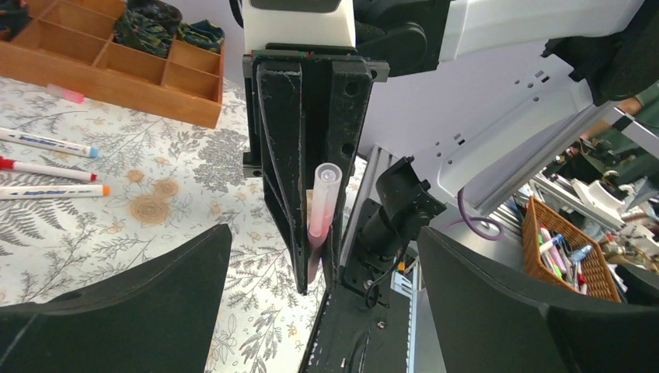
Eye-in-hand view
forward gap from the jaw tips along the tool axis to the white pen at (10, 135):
20.0 centimetres.
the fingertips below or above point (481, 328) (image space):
Above.
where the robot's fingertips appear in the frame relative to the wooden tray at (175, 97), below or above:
Below.
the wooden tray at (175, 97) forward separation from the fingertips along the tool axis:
34.2 centimetres.
